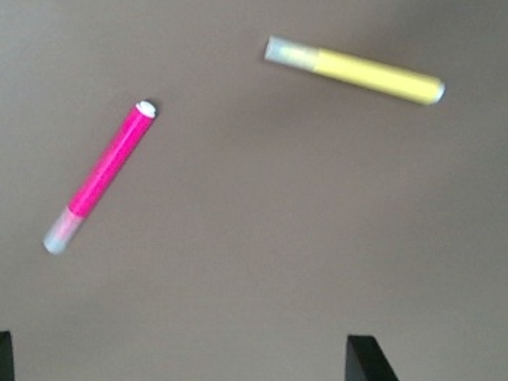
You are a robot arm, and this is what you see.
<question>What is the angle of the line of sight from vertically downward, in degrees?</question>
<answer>23°</answer>
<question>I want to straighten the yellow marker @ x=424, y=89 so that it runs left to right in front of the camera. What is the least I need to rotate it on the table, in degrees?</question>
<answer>17°</answer>
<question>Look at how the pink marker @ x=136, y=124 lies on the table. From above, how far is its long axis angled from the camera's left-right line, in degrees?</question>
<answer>53°</answer>
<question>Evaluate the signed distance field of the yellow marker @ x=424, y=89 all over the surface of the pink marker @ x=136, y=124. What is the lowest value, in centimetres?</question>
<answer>8.4cm</answer>
